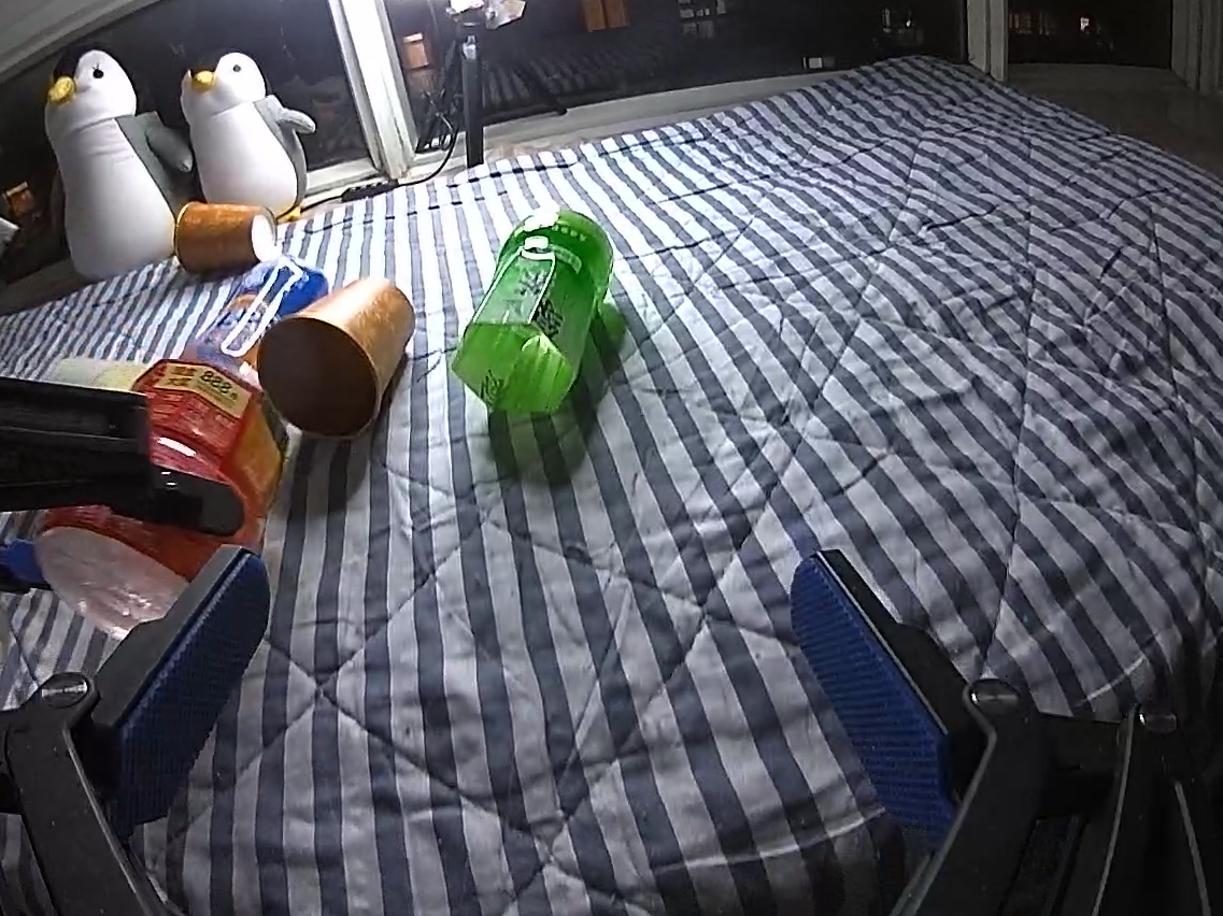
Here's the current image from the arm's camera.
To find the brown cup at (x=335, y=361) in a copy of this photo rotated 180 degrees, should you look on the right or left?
right

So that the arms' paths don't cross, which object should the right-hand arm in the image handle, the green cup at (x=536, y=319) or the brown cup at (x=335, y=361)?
the green cup

